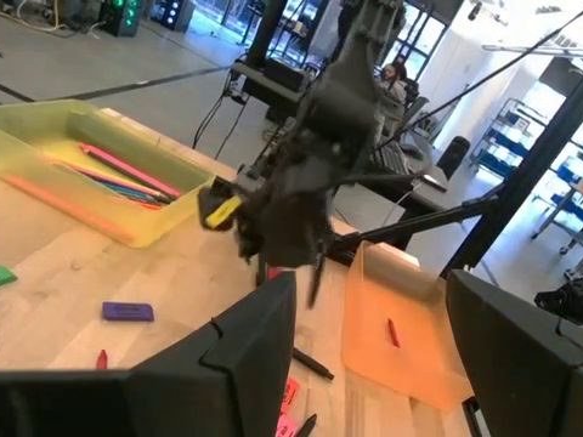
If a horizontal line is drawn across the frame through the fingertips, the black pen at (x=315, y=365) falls below it.
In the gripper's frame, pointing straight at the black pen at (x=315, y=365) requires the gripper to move down.
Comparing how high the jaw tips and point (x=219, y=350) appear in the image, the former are higher.
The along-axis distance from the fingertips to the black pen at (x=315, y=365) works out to 11 inches.
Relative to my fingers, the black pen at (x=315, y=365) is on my left.
